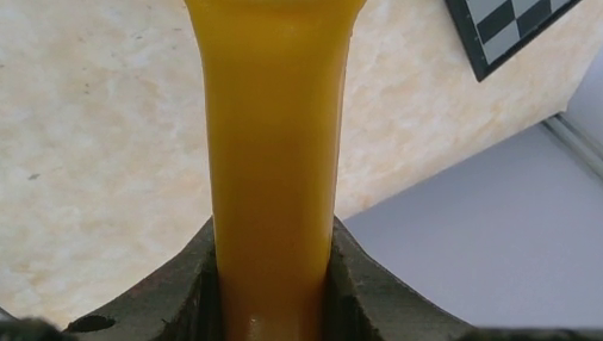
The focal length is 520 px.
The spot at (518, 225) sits 693 millimeters from the camera.
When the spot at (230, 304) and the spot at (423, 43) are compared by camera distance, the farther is the spot at (423, 43).
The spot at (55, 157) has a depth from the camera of 335 millimeters.
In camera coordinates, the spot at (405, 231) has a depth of 688 millimeters.
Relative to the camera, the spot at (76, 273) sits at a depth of 444 millimeters.
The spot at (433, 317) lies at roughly 78 millimeters from the camera.
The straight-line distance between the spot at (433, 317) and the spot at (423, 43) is 396 millimeters.
